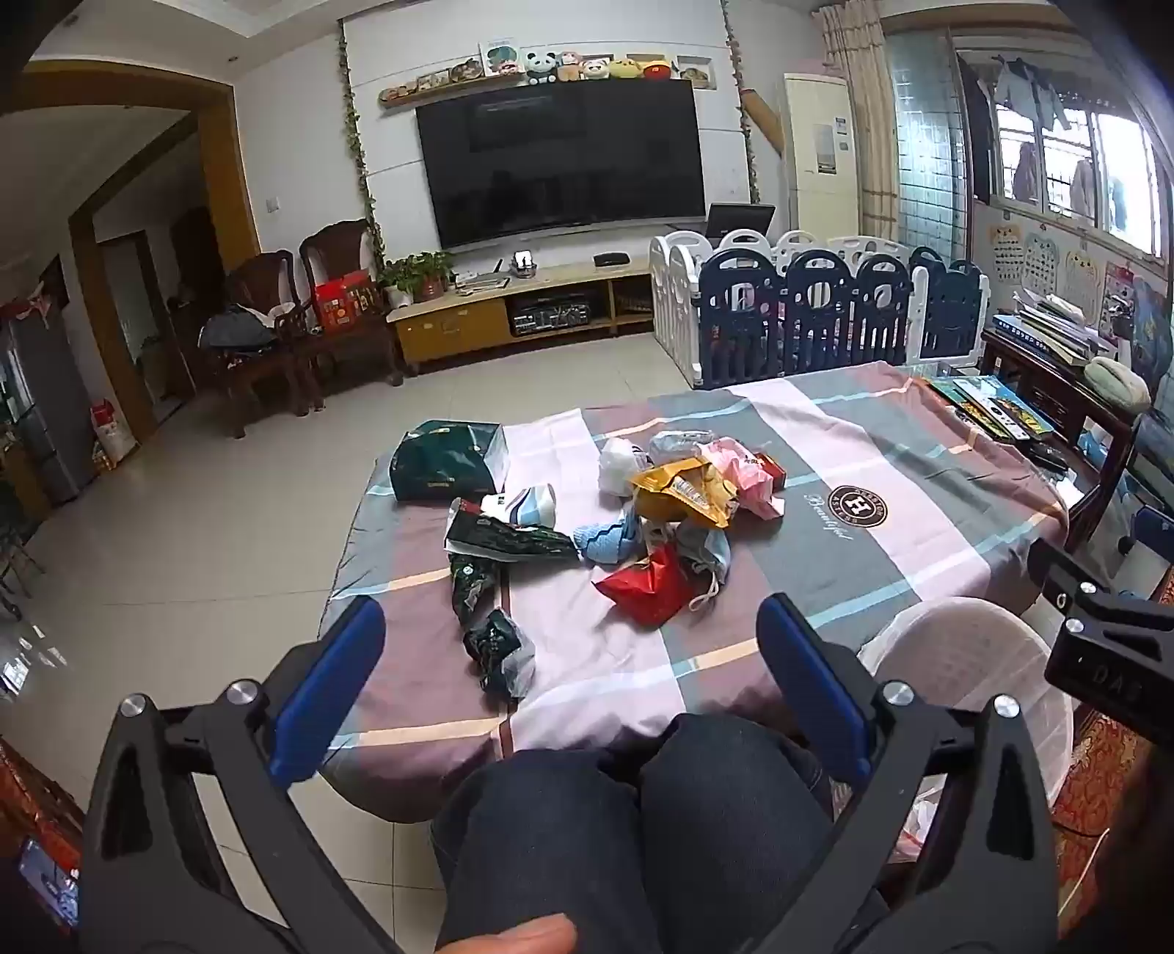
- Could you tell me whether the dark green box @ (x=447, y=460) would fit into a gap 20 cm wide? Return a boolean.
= true
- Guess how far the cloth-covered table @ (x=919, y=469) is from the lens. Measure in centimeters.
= 50.3
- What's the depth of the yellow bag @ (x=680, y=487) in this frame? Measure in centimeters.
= 39.9
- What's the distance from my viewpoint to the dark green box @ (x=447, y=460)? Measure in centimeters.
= 59.3
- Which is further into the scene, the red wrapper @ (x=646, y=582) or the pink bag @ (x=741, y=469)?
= pink bag
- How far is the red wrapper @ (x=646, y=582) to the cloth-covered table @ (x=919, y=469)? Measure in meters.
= 0.457
